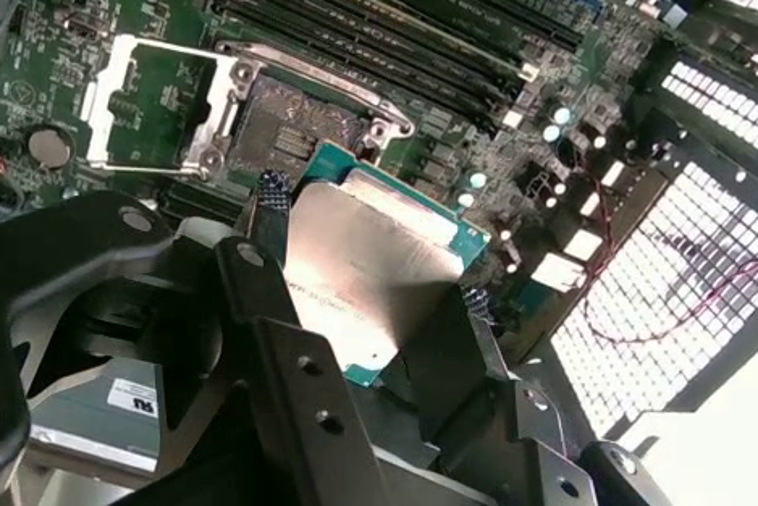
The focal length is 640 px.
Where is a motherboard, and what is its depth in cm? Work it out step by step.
Pixel: (206, 73)
Endpoints: (2, 78), (632, 78)
Size in pixels = 632 - 2 = 630 px
Real size ≈ 30.2 cm
Distance = focal length × real size / size in pixels = 640 × 30.2 / 630 = 30.7 cm
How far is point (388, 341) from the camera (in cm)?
16.0
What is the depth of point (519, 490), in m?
0.092
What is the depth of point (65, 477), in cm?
41.8
